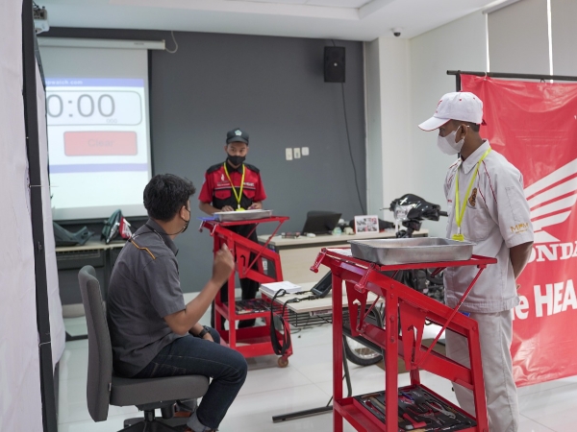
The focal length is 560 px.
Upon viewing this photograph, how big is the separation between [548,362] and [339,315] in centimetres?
162

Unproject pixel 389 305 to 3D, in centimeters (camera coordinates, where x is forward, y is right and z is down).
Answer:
(186, 34, 30)

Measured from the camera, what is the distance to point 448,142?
239cm

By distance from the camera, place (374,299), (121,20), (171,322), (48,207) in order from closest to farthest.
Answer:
(171,322)
(374,299)
(48,207)
(121,20)

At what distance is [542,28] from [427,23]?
146cm

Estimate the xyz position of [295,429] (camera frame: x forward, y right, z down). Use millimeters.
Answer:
(3032, 40, 1152)

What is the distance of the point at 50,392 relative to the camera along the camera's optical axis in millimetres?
2309

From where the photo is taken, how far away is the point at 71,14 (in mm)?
5552

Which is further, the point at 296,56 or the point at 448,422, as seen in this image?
the point at 296,56

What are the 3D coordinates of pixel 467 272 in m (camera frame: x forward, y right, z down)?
(2.31, 0.75, 0.23)

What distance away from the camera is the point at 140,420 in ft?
9.39

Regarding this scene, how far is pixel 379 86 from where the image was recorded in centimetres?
676

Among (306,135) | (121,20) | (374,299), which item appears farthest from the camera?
(306,135)

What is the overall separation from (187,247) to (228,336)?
2244mm

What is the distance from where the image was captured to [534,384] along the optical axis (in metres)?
3.34

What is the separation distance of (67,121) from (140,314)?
433 cm

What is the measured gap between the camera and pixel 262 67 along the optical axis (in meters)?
6.69

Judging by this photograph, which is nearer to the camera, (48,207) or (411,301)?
(411,301)

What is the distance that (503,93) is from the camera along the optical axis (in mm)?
3046

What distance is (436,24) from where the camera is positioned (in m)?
6.19

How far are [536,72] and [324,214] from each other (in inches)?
93.6

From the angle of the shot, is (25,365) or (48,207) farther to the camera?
(48,207)

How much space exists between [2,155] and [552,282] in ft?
9.39
